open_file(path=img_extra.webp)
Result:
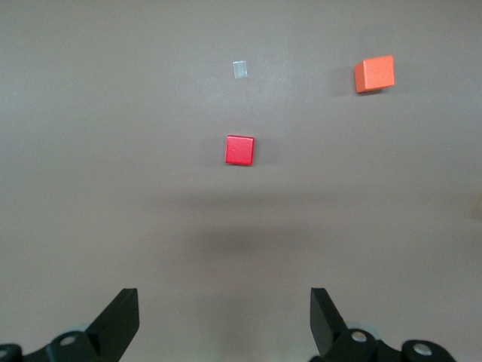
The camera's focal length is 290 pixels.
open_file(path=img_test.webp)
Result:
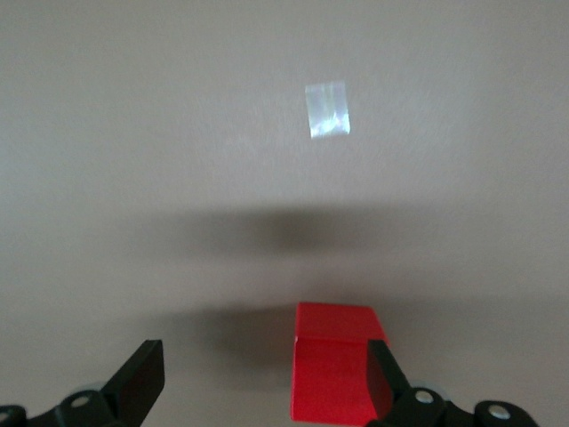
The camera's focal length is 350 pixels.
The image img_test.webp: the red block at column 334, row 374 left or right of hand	right
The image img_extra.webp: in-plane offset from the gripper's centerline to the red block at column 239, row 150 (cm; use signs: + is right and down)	(+0.2, -9.1)
